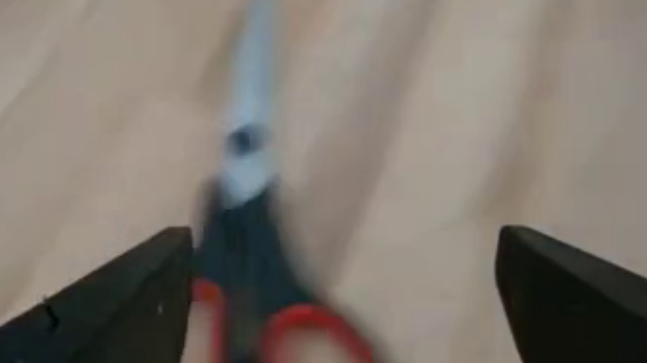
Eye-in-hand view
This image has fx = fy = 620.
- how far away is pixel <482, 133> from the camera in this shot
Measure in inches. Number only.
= 8.9
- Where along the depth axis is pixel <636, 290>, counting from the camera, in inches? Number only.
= 3.2
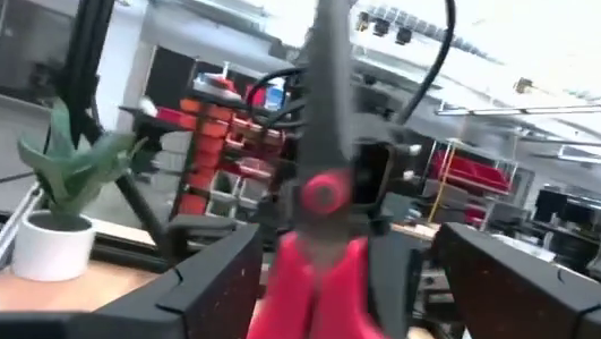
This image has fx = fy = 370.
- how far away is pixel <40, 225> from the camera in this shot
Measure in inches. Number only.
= 21.1
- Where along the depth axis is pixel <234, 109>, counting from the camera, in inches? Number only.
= 102.2
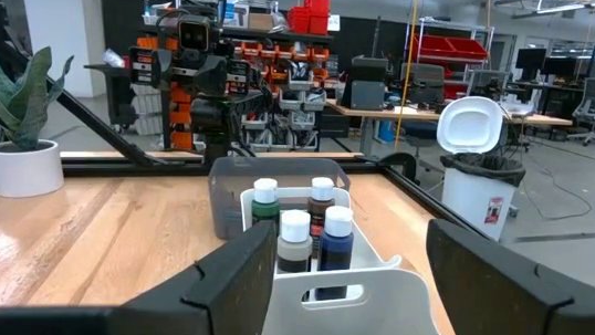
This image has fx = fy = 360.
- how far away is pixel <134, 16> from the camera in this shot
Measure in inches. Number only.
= 142.7
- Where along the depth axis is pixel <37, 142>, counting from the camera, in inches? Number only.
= 24.5
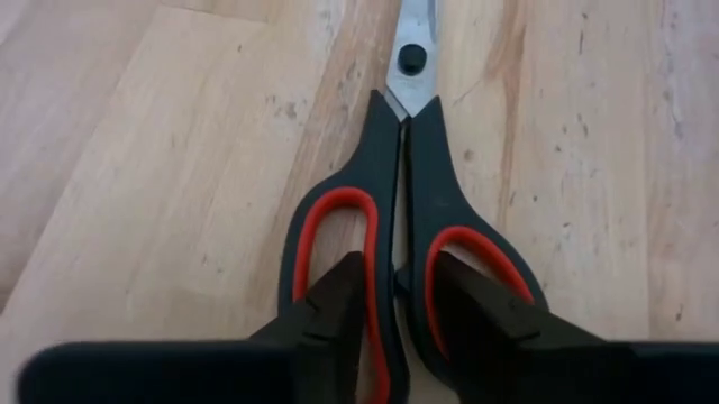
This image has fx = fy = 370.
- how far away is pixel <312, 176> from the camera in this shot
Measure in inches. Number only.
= 3.9
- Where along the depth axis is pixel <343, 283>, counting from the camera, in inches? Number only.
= 3.2
